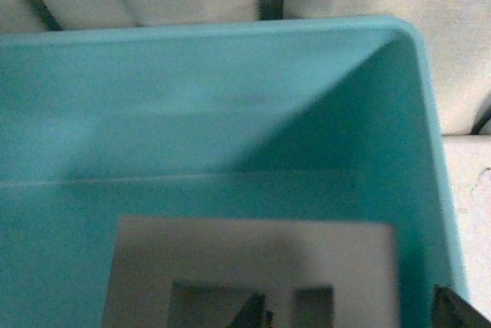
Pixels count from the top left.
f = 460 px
> tcp to the blue box located at <57, 133> along the approach axis, how far
1. 12 cm 2. 7 cm
1
> In order to align with the blue box located at <57, 133>, should the arm translate left or right?
1. right 2. left
2
